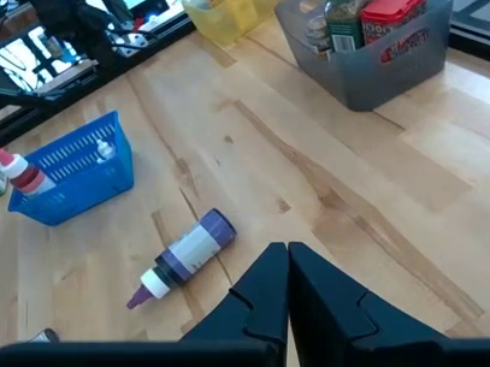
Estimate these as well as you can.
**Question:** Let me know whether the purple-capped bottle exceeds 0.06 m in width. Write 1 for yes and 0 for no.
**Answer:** 0

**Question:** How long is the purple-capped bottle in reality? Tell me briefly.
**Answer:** I'd say 0.121 m.

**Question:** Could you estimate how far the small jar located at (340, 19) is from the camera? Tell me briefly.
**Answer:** Somewhere near 0.433 m.

